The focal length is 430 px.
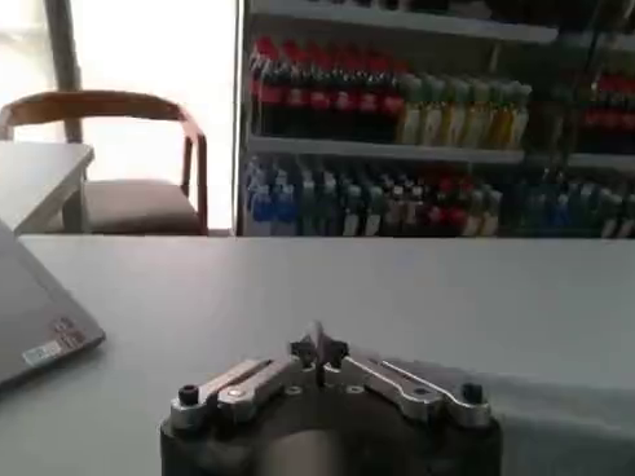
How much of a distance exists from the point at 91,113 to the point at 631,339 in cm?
156.9

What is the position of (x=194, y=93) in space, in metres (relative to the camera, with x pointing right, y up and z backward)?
(-0.494, 0.578, -1.689)

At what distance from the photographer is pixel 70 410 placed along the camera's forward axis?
0.29 metres

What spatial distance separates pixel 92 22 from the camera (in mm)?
1534

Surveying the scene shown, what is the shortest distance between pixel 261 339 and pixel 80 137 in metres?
1.65

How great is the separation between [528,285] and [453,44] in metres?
1.30

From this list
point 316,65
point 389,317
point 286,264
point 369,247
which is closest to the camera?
point 389,317

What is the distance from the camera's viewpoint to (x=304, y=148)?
4.109 feet

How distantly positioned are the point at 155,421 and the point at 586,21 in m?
1.47

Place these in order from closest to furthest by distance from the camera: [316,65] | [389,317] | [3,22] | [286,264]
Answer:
[389,317] < [286,264] < [316,65] < [3,22]

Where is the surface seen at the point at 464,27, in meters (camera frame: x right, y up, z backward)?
(0.406, 0.581, -1.208)

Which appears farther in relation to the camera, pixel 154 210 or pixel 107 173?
pixel 107 173

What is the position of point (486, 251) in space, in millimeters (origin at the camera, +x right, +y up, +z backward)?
(230, -19, -597)

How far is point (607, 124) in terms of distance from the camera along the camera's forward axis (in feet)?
4.74

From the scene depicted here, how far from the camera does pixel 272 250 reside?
1.744ft

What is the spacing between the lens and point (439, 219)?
4.767 feet

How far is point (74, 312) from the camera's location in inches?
14.35

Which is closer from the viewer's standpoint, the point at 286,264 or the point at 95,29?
the point at 286,264

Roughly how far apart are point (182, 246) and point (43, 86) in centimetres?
153.1

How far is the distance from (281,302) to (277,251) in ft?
0.34

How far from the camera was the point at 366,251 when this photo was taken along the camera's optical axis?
1.827 ft

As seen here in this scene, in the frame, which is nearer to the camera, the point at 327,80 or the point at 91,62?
the point at 327,80

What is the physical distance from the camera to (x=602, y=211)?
159.5 cm
